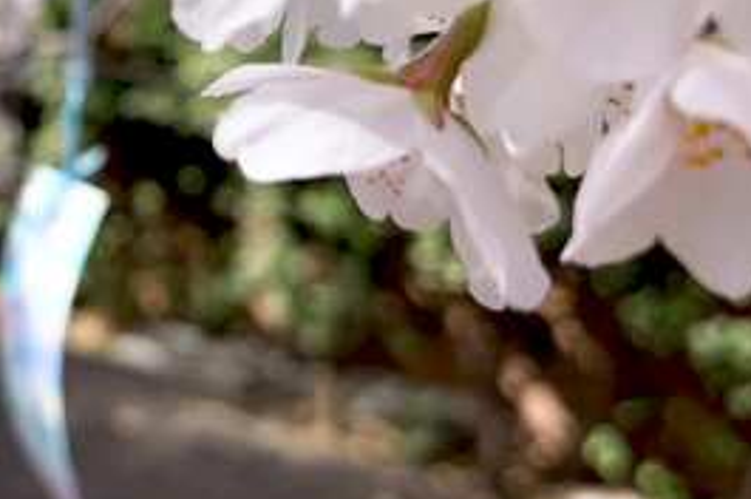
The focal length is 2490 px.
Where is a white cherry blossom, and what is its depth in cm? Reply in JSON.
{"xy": [384, 165], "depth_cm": 21.6}
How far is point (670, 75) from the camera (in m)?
0.191
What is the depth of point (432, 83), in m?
0.210
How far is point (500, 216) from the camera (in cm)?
20.5
